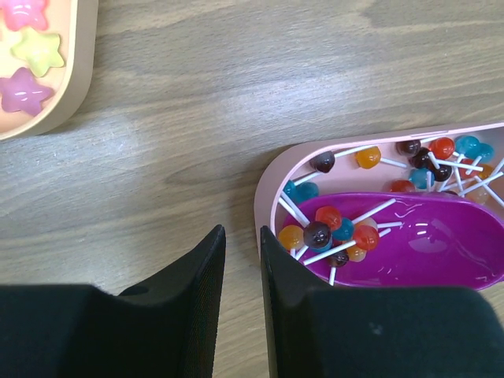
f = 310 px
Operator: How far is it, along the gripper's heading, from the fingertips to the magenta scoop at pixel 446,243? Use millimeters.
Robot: about 11 millimeters
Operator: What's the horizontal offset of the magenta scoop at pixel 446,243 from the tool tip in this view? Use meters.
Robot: right by 0.120 meters
